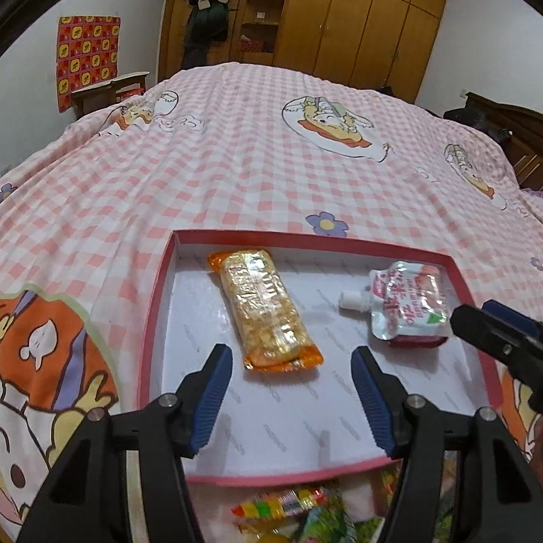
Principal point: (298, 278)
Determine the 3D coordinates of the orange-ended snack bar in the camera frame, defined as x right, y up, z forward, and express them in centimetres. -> (-1.6, -1.8, 17.1)
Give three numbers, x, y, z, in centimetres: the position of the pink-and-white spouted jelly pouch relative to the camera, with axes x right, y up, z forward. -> (9.5, -1.7, 18.9)
